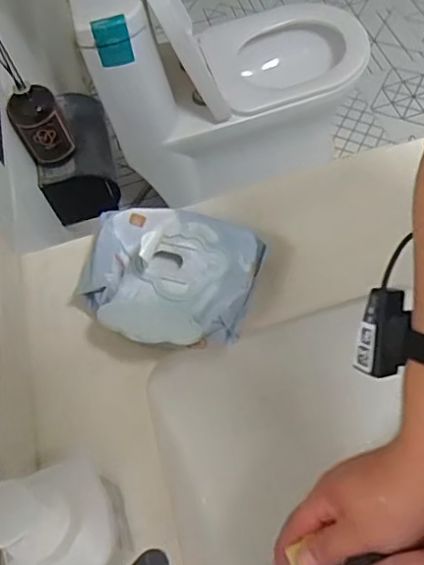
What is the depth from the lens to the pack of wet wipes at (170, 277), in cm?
59.0
